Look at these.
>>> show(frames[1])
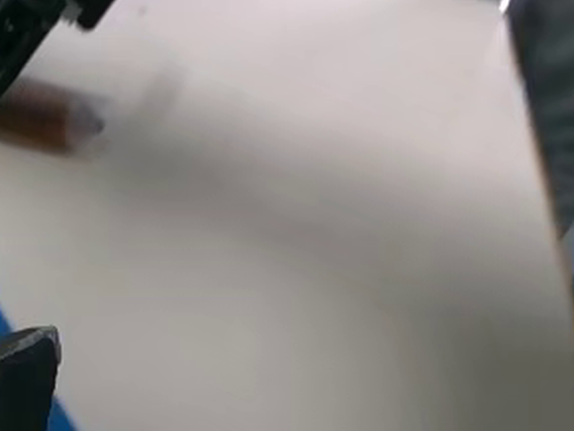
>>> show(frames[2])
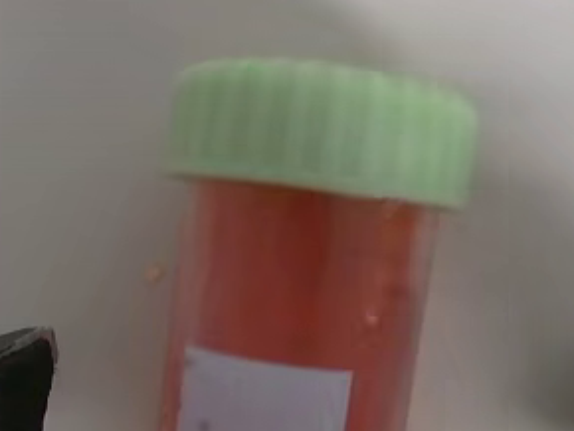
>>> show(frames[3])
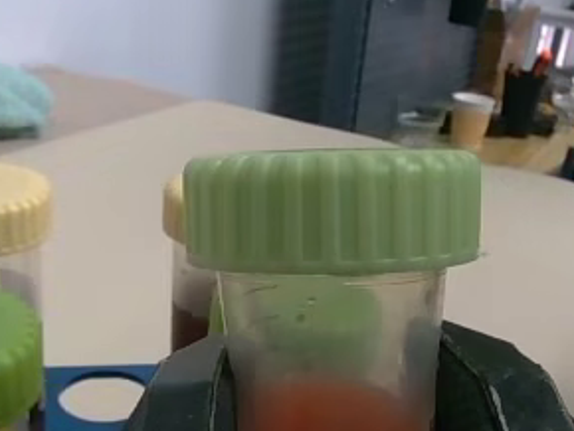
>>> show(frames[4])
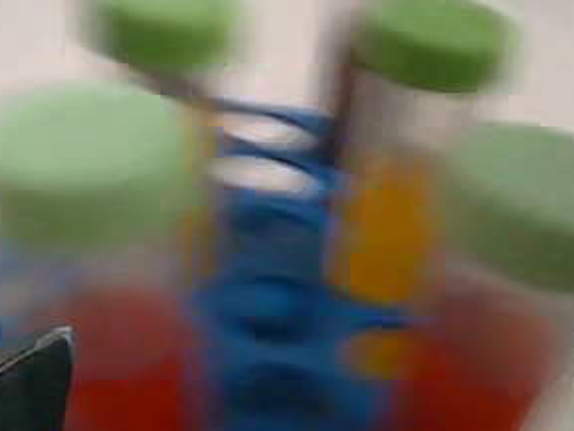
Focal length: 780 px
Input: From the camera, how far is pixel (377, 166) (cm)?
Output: The depth is 20cm.
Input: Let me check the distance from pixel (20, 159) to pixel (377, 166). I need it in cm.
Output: It's about 10cm.
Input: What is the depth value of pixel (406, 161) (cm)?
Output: The camera is 19cm from pixel (406, 161).
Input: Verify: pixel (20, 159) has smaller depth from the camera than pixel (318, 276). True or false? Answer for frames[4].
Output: True
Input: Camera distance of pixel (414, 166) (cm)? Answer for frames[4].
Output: Depth: 19cm.
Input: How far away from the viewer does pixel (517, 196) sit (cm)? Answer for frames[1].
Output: 41cm, roughly.
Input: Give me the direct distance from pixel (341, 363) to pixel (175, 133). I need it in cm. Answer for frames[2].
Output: Approximately 3cm.
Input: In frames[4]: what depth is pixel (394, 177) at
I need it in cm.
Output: I'd say 19cm.
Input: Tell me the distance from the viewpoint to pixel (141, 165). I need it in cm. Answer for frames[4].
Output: 11cm.
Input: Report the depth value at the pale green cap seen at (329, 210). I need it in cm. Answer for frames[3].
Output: Roughly 8cm.
